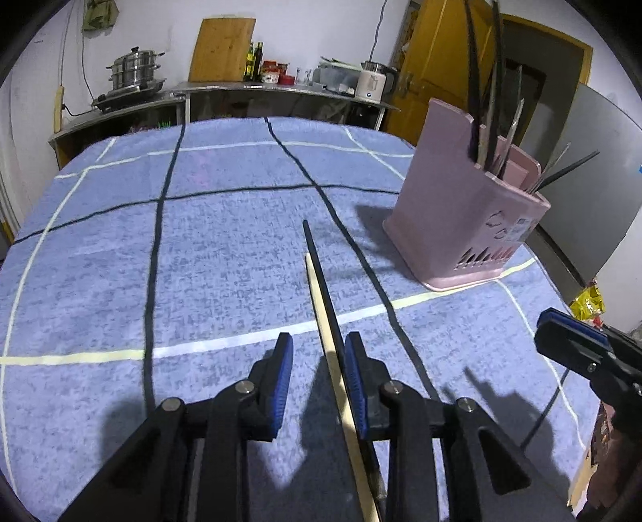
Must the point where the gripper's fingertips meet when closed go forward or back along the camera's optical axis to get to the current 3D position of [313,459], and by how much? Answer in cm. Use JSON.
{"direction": "back", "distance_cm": 3.2}

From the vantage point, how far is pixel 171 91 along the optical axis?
27.68 inches

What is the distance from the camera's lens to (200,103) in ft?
3.188

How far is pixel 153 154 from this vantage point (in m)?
0.273

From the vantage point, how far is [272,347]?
138 millimetres

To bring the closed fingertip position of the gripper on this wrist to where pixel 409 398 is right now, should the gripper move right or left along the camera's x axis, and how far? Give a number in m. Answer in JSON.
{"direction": "right", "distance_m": 0.030}

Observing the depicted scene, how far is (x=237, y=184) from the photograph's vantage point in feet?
0.792

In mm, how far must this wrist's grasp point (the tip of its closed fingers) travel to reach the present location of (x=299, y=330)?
21

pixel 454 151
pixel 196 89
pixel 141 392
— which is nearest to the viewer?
pixel 141 392

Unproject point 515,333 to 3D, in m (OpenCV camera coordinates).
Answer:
(0.194, 0.057, 0.180)

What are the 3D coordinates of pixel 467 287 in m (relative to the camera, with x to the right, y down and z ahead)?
(0.145, 0.011, 0.208)

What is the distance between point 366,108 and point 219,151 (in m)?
1.410

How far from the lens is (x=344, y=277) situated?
0.606 ft

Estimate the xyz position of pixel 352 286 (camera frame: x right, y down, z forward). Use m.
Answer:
(0.025, 0.008, 0.180)

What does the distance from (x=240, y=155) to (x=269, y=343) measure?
10.49 inches

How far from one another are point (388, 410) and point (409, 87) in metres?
1.641

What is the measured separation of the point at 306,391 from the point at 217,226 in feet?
0.489

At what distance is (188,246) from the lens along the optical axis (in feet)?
0.570

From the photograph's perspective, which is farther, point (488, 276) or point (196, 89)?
point (196, 89)

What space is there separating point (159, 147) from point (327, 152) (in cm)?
27.1

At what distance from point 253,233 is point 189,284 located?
7.1 cm

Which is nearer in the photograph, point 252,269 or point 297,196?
point 252,269

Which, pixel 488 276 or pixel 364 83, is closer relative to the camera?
pixel 488 276

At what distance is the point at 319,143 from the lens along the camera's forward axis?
382 millimetres

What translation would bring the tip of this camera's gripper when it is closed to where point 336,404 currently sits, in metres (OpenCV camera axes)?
(0.011, 0.035, -0.009)

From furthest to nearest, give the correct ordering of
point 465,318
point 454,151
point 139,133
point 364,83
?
point 364,83, point 139,133, point 465,318, point 454,151

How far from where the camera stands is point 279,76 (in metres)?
1.064
